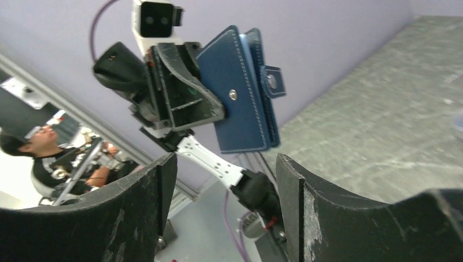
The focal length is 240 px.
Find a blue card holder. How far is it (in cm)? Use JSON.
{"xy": [245, 82], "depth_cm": 18.9}
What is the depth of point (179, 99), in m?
0.270
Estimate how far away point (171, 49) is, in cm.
26.5
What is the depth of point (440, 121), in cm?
51.7
